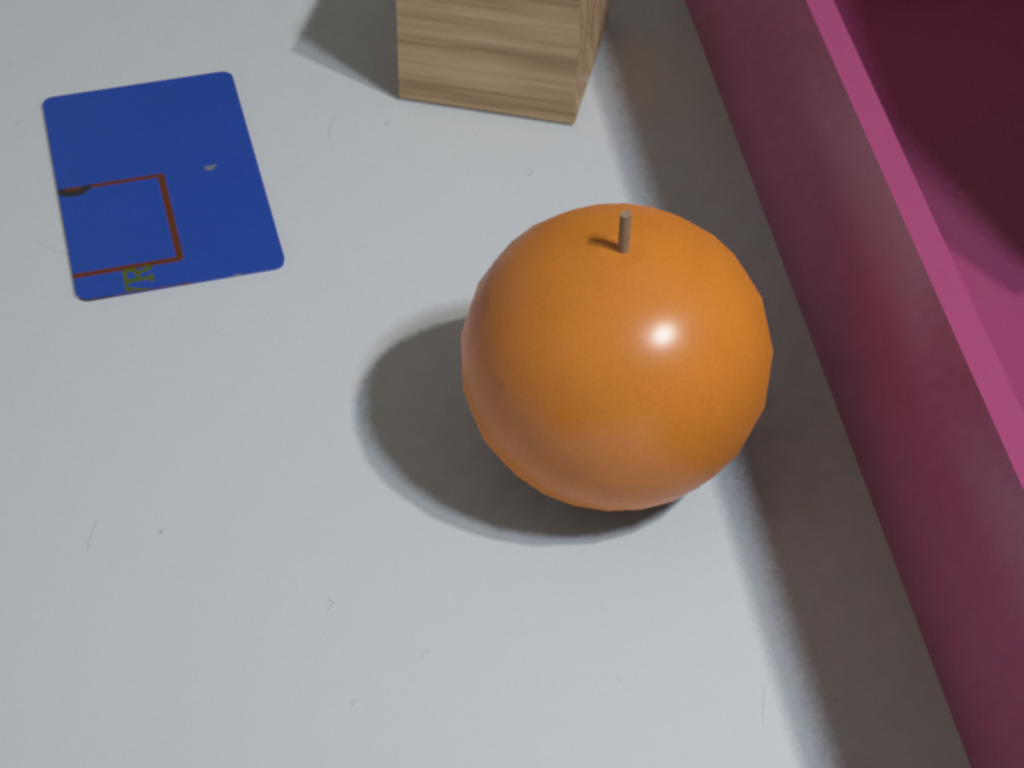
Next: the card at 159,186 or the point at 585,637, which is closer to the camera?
The point at 585,637.
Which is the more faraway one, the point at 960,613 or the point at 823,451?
The point at 823,451.
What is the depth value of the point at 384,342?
50.7 cm.
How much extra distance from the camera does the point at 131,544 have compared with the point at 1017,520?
8.0 cm.
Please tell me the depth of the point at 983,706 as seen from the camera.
41.0 cm.
